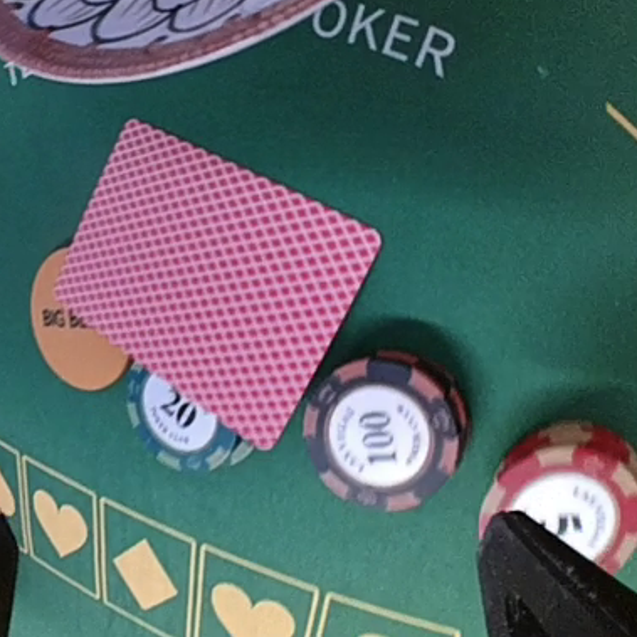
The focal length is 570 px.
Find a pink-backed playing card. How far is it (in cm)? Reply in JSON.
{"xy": [224, 278], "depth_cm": 15.2}
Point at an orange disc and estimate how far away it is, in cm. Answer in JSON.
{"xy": [79, 353], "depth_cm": 18.7}
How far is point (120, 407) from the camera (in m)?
0.18
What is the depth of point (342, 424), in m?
0.13
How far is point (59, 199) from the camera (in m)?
0.19
